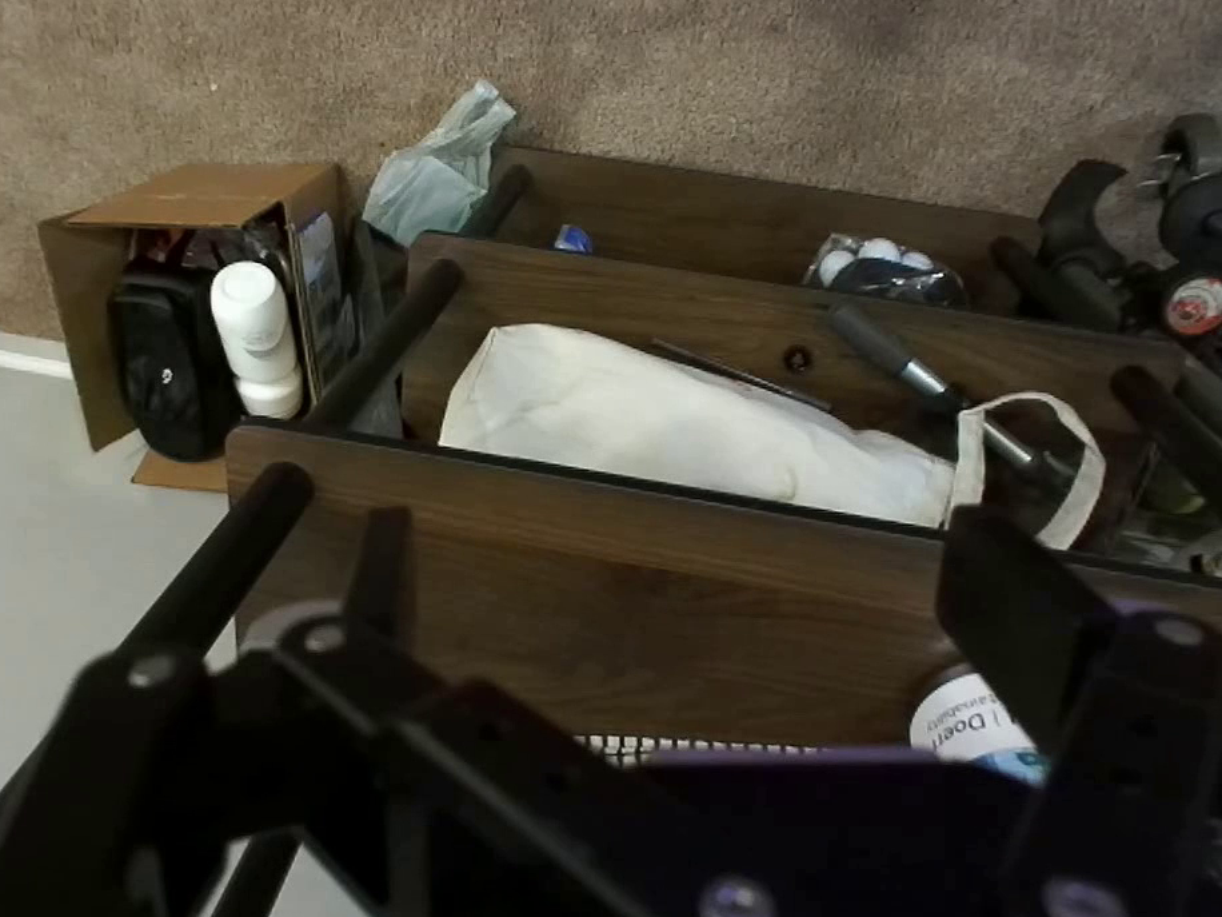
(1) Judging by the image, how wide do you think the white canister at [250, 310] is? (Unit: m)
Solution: Probably around 0.075 m.
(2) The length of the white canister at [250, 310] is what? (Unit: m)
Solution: 0.131 m or so.
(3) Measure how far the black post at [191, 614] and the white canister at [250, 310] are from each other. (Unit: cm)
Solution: 64.8 cm
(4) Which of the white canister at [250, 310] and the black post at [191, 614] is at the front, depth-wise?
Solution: The black post is closer to the camera.
